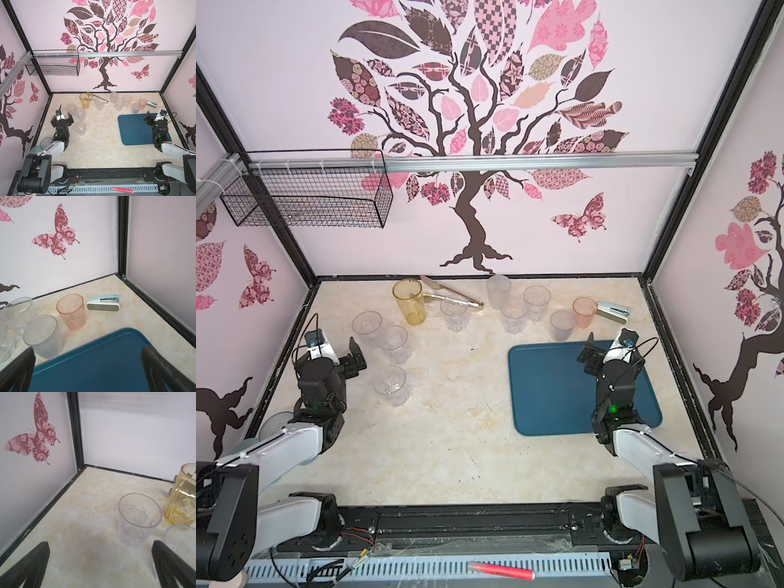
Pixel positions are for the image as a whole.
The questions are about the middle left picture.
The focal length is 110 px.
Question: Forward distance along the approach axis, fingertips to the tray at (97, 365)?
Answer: Still 8.5 cm.

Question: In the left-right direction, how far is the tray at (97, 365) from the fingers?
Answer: Should be 1.7 cm right.

